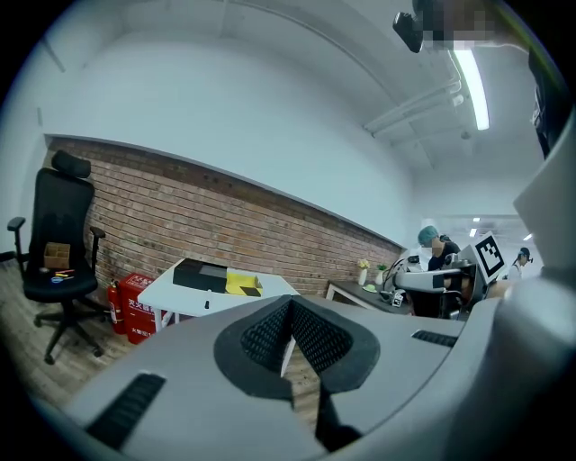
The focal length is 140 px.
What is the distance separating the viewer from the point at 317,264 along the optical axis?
4.338 feet

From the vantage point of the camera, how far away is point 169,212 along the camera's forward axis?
77.9cm

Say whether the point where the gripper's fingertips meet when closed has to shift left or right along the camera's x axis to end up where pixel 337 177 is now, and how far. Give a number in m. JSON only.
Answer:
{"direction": "right", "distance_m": 0.469}

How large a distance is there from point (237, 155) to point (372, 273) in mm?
2177

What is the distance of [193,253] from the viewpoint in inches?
33.86

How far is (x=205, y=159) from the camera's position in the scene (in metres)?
0.750

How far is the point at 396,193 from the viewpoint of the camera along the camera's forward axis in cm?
176.5

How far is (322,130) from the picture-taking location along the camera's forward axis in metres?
1.122

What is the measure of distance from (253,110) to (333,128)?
0.818 metres

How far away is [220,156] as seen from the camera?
79.0 centimetres

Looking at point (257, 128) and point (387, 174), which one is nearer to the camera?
point (257, 128)

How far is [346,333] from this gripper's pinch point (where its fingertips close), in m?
0.057

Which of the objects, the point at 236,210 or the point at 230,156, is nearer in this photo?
the point at 230,156

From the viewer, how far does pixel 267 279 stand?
96.6 centimetres

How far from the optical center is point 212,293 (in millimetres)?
553

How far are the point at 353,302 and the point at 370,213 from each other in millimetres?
1141

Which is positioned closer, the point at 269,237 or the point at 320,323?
the point at 320,323

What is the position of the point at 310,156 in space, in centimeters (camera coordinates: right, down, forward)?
(19.5, -63.5, 108.2)

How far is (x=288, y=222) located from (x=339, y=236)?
25.12 inches

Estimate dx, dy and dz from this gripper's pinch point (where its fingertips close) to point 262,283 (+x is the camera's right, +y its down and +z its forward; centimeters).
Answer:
(-18.2, 30.6, 75.8)

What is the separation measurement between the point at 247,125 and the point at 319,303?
116.1 centimetres

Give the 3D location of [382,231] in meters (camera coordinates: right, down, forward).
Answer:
(1.262, 0.029, 1.604)

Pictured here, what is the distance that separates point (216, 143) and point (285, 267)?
3.640 feet

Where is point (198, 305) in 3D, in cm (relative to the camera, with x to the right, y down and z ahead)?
(-34.0, 28.8, 42.0)

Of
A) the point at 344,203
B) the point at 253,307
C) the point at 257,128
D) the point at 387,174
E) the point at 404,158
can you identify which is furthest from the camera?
the point at 404,158

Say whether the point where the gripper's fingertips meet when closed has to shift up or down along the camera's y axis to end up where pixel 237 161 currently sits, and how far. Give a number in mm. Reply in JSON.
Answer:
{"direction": "up", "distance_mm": 518}

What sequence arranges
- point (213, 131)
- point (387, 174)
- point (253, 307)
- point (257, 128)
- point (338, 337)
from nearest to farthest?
point (338, 337)
point (253, 307)
point (213, 131)
point (257, 128)
point (387, 174)
